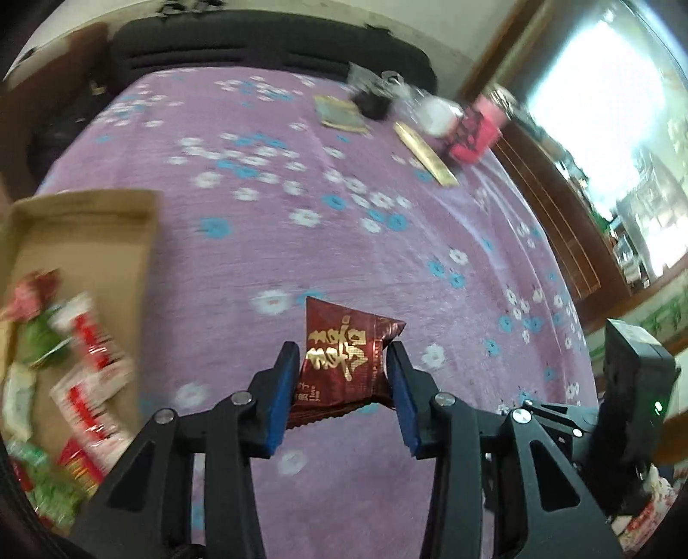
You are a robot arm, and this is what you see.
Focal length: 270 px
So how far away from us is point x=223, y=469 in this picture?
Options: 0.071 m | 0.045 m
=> 0.045 m
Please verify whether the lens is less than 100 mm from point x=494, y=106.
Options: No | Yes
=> No
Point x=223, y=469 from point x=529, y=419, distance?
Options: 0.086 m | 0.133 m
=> 0.086 m
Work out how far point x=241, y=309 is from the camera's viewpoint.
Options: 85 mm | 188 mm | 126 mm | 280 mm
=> 188 mm
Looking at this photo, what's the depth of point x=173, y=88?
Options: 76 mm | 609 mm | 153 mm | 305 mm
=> 305 mm
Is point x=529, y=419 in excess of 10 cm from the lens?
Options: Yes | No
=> No
